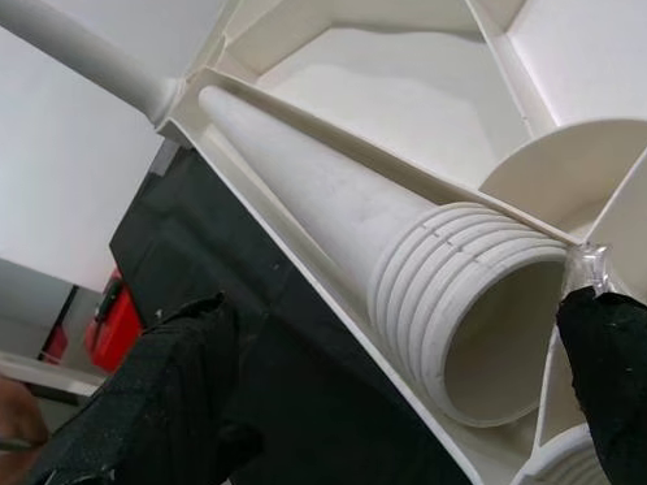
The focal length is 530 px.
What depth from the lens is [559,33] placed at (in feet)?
0.58

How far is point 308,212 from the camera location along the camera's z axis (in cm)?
17.8

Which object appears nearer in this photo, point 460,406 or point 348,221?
point 460,406

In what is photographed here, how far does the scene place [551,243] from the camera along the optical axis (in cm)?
10.5

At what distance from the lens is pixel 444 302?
102mm

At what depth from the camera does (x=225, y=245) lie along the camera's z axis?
0.36 m

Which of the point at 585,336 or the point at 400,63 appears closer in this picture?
the point at 585,336

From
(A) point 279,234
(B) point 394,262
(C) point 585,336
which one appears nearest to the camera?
(C) point 585,336

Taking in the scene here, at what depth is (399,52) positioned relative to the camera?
24.4cm

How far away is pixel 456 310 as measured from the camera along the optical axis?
0.10 meters

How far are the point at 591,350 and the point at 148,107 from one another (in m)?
0.46

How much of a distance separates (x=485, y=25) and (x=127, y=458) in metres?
0.18

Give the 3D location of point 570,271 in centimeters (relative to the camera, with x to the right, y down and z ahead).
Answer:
(5.0, 0.6, 10.3)

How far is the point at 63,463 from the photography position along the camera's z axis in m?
0.06

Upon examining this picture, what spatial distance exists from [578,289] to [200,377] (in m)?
0.07

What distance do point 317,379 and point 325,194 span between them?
9.0cm

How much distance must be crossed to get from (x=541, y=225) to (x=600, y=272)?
17mm

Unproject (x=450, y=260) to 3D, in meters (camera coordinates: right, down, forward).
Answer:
(0.026, 0.004, 0.106)

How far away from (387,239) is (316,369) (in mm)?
113

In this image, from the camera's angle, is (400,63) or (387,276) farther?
(400,63)

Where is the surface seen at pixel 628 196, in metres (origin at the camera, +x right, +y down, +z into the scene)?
(0.065, -0.010, 0.107)

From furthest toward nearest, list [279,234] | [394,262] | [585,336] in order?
[279,234], [394,262], [585,336]

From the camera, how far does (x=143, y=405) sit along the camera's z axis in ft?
0.22
